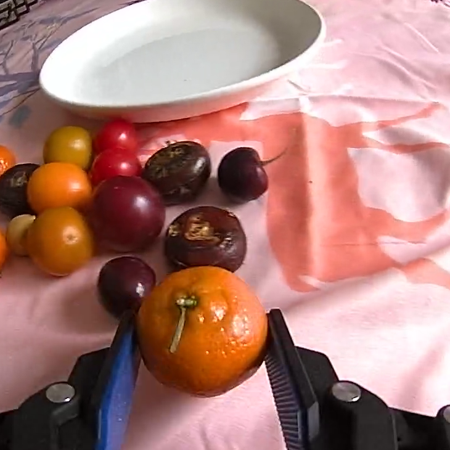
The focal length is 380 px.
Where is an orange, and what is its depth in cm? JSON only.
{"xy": [202, 339], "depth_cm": 9.7}
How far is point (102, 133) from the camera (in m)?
0.234
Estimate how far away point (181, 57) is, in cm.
32.3
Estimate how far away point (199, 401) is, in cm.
13.0
